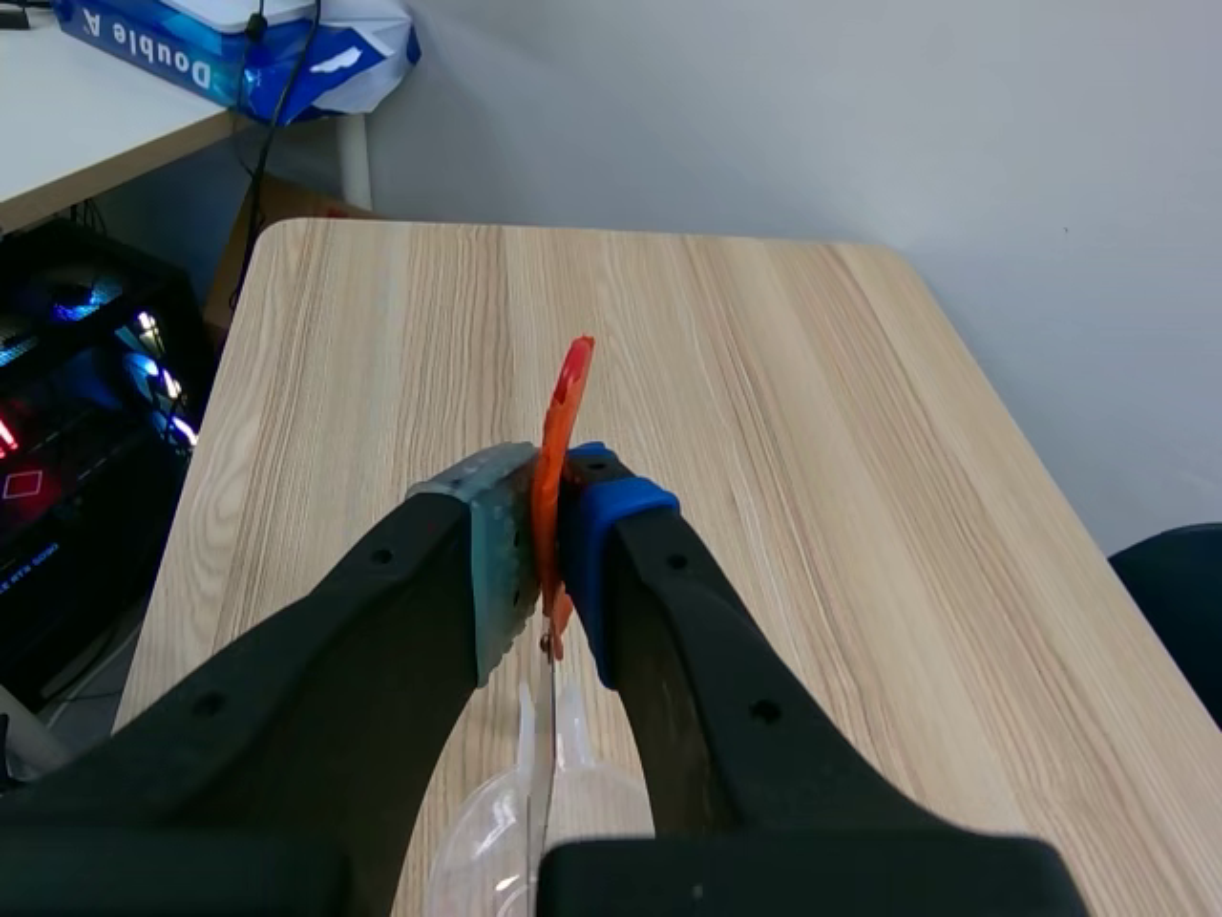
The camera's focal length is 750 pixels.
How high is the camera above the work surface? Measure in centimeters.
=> about 37.9 centimeters
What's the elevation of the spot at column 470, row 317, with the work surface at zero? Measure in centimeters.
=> about 0.0 centimeters
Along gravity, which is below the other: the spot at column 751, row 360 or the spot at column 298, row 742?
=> the spot at column 751, row 360
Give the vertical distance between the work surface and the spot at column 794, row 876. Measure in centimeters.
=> about 33.3 centimeters
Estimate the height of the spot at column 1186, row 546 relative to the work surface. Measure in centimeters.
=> about 3.4 centimeters
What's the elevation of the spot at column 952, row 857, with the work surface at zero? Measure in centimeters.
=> about 33.3 centimeters
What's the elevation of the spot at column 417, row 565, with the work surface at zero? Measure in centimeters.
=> about 30.3 centimeters
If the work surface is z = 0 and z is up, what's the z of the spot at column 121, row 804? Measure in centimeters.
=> about 31.9 centimeters
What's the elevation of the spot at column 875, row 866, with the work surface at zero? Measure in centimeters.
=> about 33.3 centimeters
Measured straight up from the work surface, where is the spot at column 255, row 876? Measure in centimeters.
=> about 32.9 centimeters
